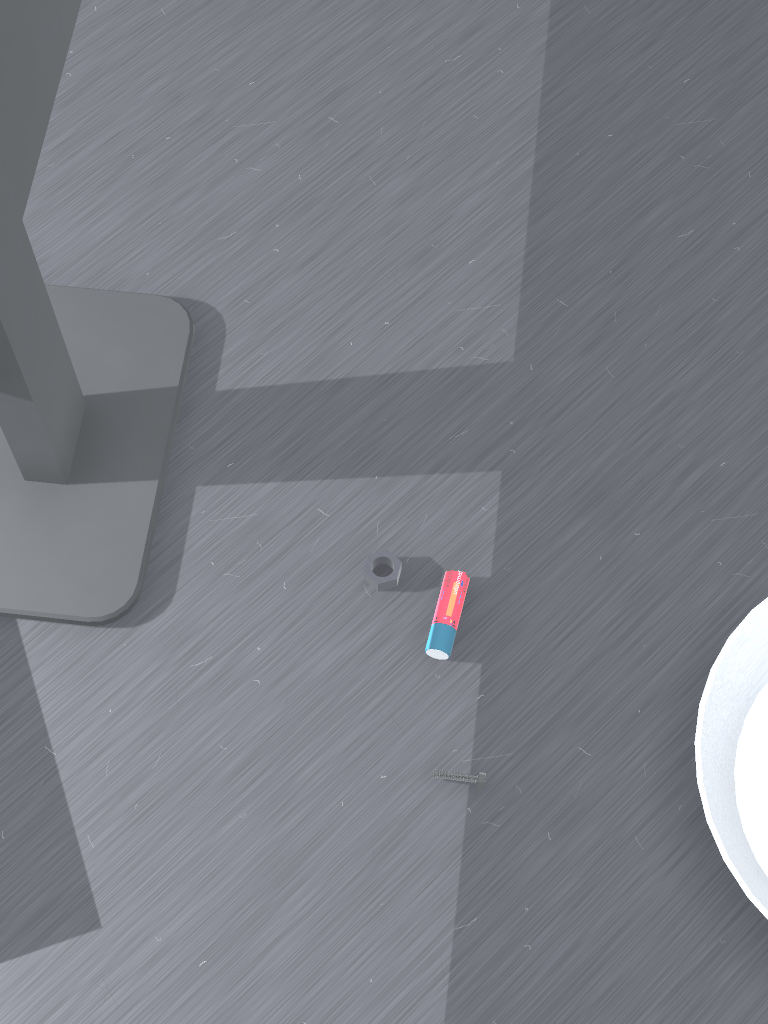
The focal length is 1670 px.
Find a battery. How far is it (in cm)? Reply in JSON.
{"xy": [447, 614], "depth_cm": 92.4}
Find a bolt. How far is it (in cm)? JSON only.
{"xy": [462, 777], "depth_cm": 89.1}
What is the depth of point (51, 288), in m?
1.032
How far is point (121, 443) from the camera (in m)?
0.981
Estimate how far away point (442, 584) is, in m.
0.938
